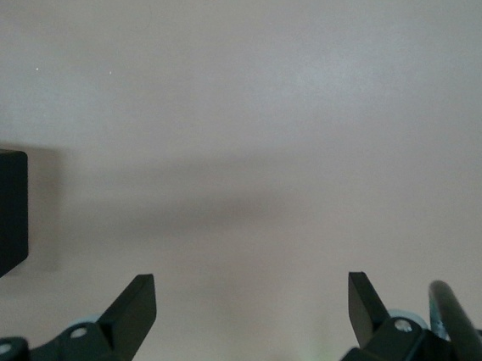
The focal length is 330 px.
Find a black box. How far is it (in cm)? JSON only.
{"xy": [14, 161], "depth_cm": 58.7}
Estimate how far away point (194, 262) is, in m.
0.66
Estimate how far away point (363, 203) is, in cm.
63.5
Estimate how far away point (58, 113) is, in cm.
62.4
